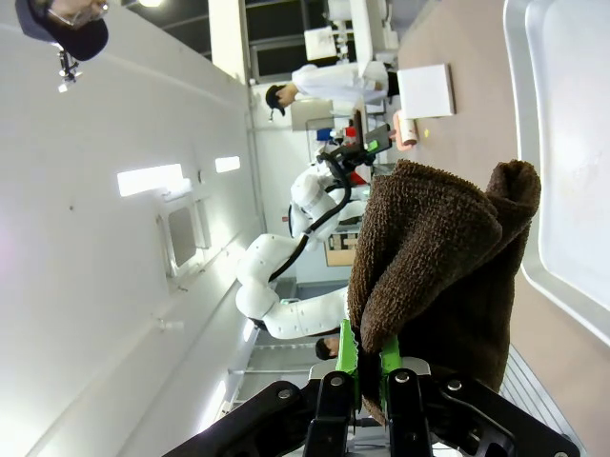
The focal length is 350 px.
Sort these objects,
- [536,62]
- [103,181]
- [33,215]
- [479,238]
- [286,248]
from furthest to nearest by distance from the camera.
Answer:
[103,181]
[33,215]
[286,248]
[536,62]
[479,238]

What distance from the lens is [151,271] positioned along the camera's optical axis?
2.613m

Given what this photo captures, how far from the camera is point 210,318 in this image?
367.1 centimetres

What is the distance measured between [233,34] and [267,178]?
2.656 meters

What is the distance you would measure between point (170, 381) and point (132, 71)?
260.3 centimetres

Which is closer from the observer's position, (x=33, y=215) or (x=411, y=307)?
(x=411, y=307)

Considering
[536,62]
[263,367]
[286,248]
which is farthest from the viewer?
[263,367]

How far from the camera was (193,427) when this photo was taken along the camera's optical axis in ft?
9.504

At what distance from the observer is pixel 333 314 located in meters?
1.011

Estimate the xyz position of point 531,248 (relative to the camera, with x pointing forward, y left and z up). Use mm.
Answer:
(365, -286, -12)

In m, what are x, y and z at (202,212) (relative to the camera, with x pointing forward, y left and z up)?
(3.650, 1.051, 0.283)

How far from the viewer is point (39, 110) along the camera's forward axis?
1.453m

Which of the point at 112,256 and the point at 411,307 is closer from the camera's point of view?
the point at 411,307

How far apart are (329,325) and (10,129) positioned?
5.832 ft

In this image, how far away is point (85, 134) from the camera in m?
1.875

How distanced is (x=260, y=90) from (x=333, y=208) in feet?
18.385

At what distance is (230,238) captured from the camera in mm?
4537

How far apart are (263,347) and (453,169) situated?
4.627 metres

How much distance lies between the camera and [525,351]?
398mm

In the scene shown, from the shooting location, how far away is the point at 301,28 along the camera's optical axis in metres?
5.792

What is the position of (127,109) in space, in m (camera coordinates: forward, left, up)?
(2.326, 1.327, 0.993)

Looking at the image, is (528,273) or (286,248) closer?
(528,273)

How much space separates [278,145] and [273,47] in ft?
6.507
